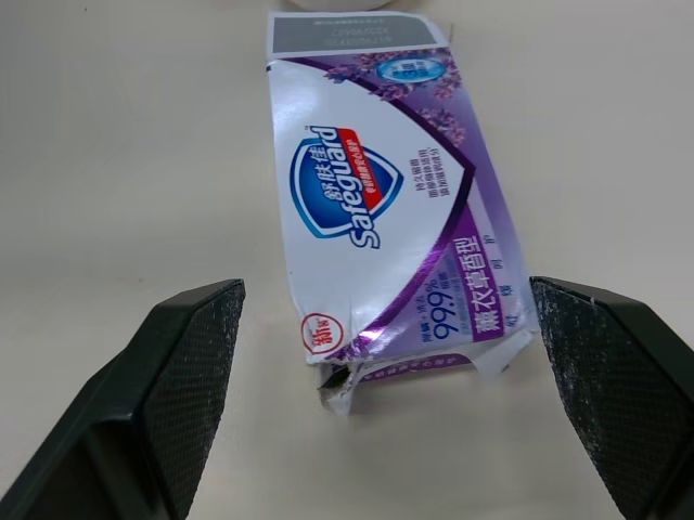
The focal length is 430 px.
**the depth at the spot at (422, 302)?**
106 millimeters

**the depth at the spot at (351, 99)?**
135 millimeters

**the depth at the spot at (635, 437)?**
67 millimeters

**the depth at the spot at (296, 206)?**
119 millimeters

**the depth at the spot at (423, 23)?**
155 millimeters

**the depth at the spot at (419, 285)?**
108 millimeters

